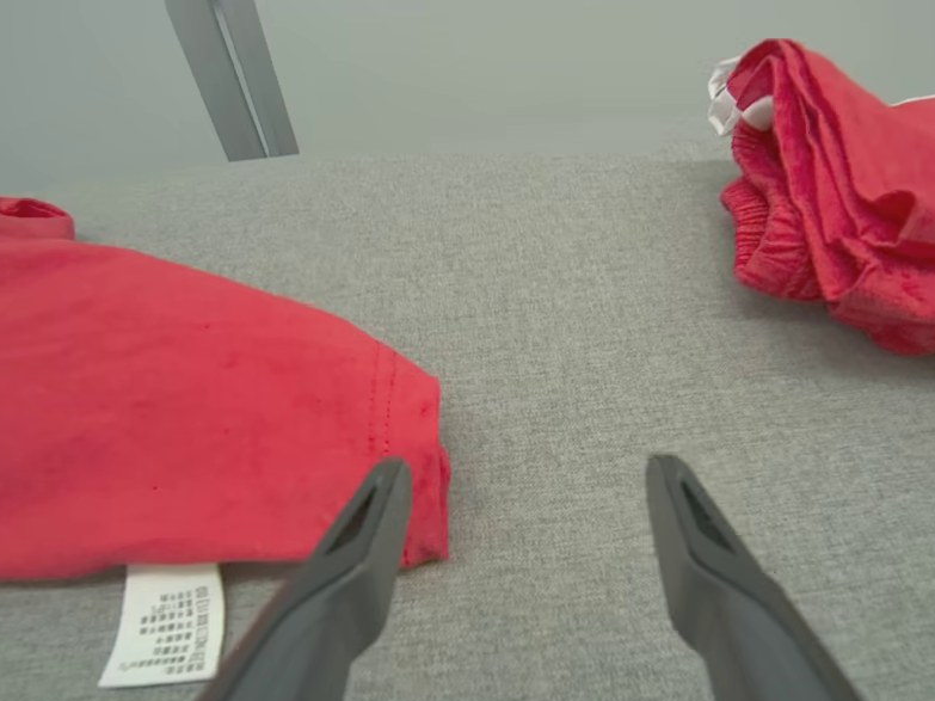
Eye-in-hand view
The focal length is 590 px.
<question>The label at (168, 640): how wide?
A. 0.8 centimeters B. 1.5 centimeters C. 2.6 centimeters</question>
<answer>C</answer>
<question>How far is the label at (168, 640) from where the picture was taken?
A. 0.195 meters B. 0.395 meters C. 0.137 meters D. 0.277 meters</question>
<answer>C</answer>
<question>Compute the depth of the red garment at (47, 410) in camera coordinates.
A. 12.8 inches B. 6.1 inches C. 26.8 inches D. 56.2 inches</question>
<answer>B</answer>
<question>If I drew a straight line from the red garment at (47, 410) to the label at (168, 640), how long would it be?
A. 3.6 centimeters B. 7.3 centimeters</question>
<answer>B</answer>
